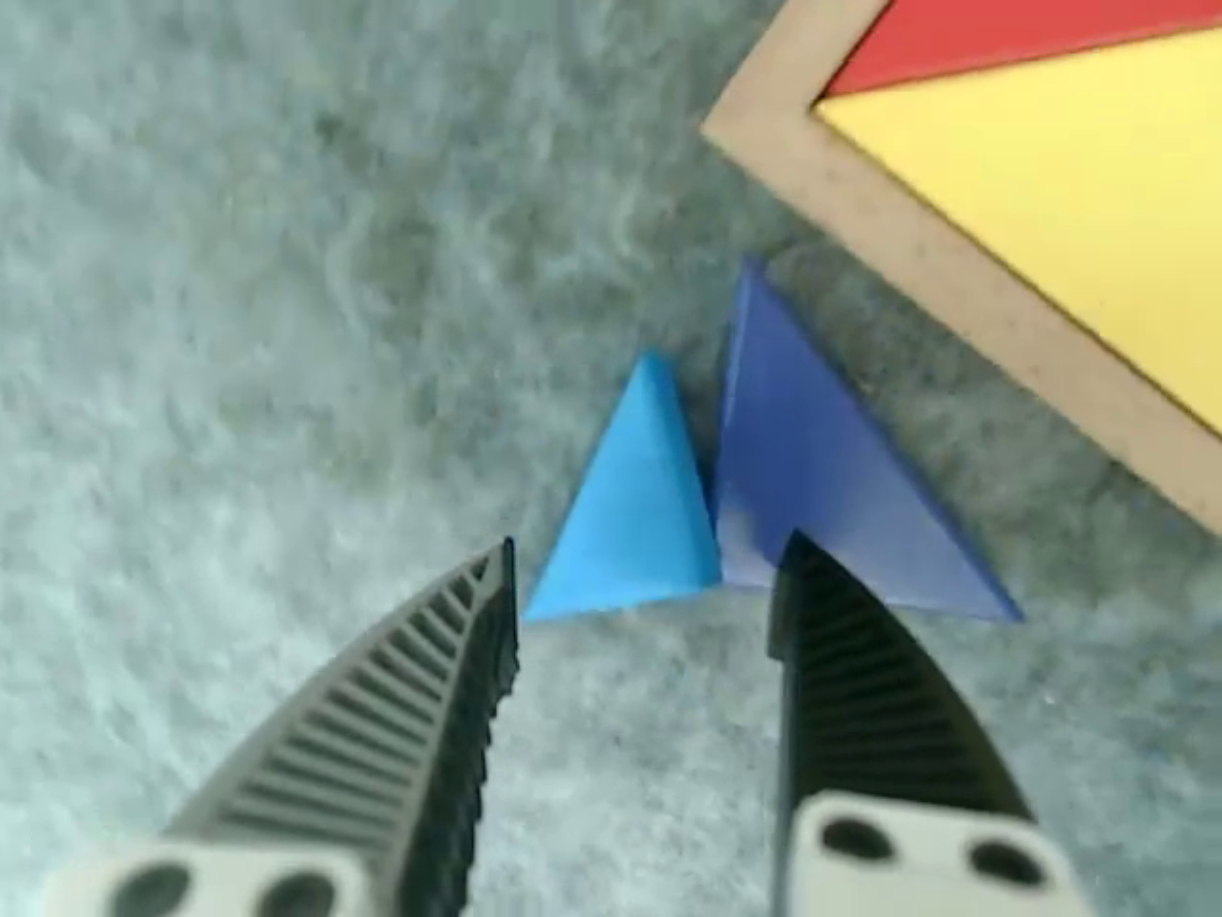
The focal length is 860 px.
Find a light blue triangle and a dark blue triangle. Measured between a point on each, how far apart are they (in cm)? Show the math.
Light blue triangle: pixel (634, 518), depth ≈ 13.0 cm
Dark blue triangle: pixel (820, 476), depth ≈ 12.8 cm
Difference across the image ≈ 2.8 cm
Depth difference = 13.0 - 12.8 = 0.2 cm
Total distance = √(difference across the image² + depth difference²) = √(2.8² + 0.2²) = 2.8 cm
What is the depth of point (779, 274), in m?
0.123
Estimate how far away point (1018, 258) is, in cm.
11.2
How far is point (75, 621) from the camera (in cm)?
15.7
